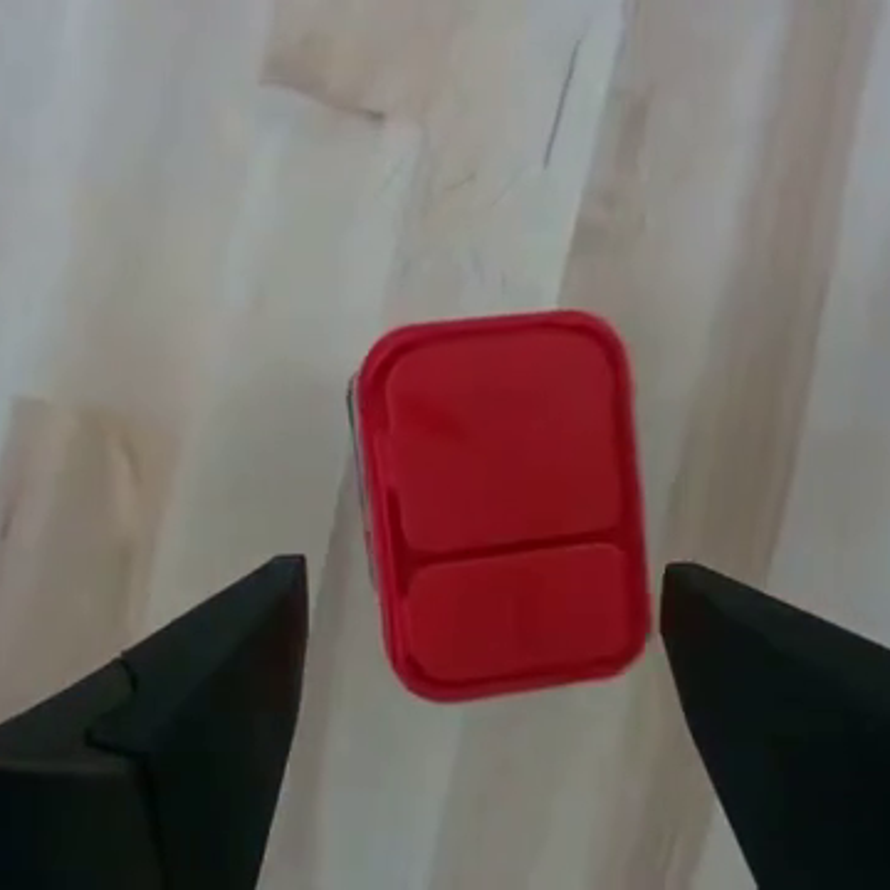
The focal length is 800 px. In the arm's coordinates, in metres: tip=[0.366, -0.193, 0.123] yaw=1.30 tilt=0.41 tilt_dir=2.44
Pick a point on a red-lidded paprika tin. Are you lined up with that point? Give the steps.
Red-lidded paprika tin: pixel (500, 503)
Going straight down, the gripper lands at: (447, 568)
Gap right in the image ≈ 0.009 m
Gap up in the image ≈ 0.012 m
Image right, in the arm's axes = (cos(yaw), sin(yaw)) = (cos(1.30), sin(1.30)) = (0.267, 0.964)
Image up, in the arm's axes = (-sin(yaw), cos(yaw)) = (-0.964, 0.267)
Move = gap right · image right + gap up · image up = 0.009 · (0.267, 0.964) + 0.012 · (-0.964, 0.267) = (-0.009, 0.012) m
New position = tip + move = (0.366, -0.193) + (-0.009, 0.012) = (0.357, -0.181) m
Length of the move = √((-0.009)² + 0.012²) = 0.015 m
Lined up (within 0.02 m)? 0.015 < 0.02, so yes
